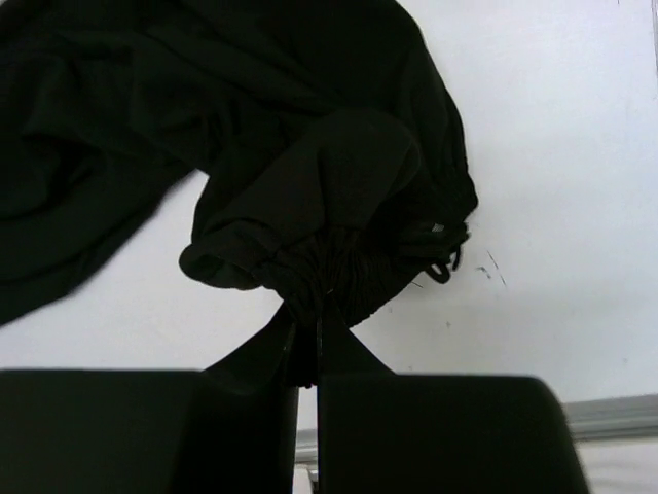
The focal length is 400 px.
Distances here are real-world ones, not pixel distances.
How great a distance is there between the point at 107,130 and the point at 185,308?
0.169m

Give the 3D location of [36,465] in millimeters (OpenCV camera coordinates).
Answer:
(-21, 15, 29)

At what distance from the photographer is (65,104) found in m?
0.326

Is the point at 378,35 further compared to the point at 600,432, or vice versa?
the point at 600,432

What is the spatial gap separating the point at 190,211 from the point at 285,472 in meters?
0.326

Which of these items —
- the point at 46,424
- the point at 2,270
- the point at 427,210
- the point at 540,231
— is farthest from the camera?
the point at 2,270

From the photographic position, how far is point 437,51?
31.7 cm

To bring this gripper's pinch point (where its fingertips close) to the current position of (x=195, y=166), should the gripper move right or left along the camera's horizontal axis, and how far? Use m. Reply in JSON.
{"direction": "left", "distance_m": 0.096}

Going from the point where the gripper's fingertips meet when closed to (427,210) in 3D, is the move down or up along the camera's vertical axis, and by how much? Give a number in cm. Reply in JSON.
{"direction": "up", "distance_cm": 4.6}

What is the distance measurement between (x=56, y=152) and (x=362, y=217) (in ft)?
1.063

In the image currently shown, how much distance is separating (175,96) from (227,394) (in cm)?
31.0

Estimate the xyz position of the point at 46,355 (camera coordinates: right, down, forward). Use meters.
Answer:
(-0.290, 0.105, 0.408)

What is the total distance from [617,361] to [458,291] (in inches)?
5.70

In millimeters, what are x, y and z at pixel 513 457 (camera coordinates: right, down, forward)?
(14, 15, 29)

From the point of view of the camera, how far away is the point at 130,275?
38.2cm

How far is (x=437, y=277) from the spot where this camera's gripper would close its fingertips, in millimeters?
213

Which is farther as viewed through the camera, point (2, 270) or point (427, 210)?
point (2, 270)

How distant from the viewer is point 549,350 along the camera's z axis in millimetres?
340

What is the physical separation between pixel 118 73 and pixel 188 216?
12.8 cm

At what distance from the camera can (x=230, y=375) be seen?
2.88 inches

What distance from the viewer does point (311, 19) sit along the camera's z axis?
0.981ft

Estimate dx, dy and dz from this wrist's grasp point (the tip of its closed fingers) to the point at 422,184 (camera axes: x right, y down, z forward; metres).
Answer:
(0.069, -0.063, 0.125)

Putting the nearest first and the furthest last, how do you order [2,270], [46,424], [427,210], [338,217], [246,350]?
[46,424] → [246,350] → [338,217] → [427,210] → [2,270]

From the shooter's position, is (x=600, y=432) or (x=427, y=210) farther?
(x=600, y=432)

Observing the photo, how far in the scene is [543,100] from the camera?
1.025ft

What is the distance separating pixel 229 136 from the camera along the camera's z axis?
0.296 meters

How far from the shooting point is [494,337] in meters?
0.345
